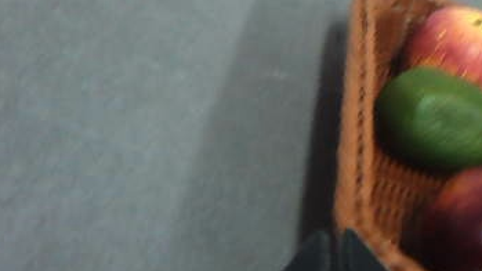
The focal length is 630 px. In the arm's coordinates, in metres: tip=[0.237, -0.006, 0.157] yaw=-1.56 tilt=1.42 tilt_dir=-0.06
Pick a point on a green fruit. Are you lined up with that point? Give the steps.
Green fruit: pixel (439, 122)
Where the gripper would land if lowered straight down: below the picture
Error right in the picture ≈ 0.091 m
Error up in the picture ≈ 0.203 m
Picture right, in the arm's axes = (cos(yaw), sin(yaw)) = (cos(-1.56), sin(-1.56)) = (0.011, -1.000)
Picture up, in the arm's axes = (-sin(yaw), cos(yaw)) = (1.000, 0.011)
Move = error right × picture right + error up × picture up = 0.091 × (0.011, -1.000) + 0.203 × (1.000, 0.011) = (0.204, -0.089) m
New position = tip + move = (0.237, -0.006) + (0.204, -0.089) = (0.441, -0.095) m
Length of the move = √(0.204² + (-0.089)²) = 0.223 m
Lined up (within 0.02 m)? 0.223 ≥ 0.02, so no
